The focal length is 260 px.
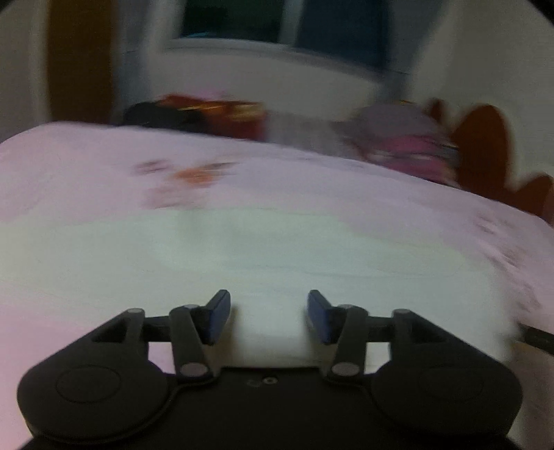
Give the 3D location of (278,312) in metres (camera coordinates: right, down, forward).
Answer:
(0.006, 0.063, 0.205)

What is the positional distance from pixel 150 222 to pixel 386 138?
137.0 centimetres

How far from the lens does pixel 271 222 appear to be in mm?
286

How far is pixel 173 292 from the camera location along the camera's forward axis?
20.1 centimetres

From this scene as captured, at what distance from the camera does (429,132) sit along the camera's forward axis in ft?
3.900

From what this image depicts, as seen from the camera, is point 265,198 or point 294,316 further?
point 265,198

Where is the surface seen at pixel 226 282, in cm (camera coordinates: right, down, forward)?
(-3.9, 4.1, 21.8)

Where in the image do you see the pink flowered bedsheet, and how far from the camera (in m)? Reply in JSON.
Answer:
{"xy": [87, 166], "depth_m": 0.305}

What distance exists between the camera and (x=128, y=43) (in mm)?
1196

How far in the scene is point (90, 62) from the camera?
1287mm

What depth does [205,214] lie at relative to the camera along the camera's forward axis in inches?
10.93

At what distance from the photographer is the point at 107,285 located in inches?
7.44

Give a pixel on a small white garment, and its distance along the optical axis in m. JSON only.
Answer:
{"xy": [263, 249], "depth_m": 0.254}

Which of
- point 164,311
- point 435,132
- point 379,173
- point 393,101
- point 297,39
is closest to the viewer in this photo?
point 164,311

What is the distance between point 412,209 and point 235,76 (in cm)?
170.0

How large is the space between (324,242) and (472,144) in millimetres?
1566

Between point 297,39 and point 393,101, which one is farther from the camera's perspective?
point 393,101

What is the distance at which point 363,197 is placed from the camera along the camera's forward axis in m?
0.371

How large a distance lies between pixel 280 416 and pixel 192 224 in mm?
238
